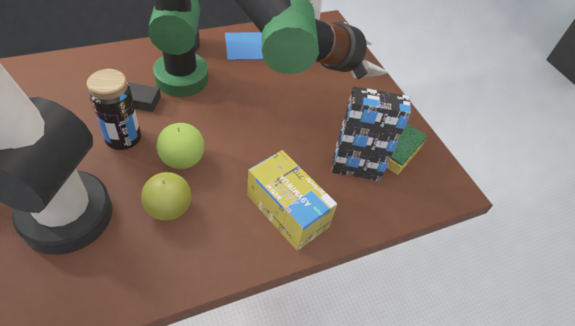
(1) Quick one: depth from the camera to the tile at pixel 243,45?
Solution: 93.1 centimetres
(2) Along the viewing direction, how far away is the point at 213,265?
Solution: 61.4 centimetres
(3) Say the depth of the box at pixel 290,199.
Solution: 61.3 centimetres
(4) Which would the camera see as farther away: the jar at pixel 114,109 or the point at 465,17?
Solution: The point at 465,17
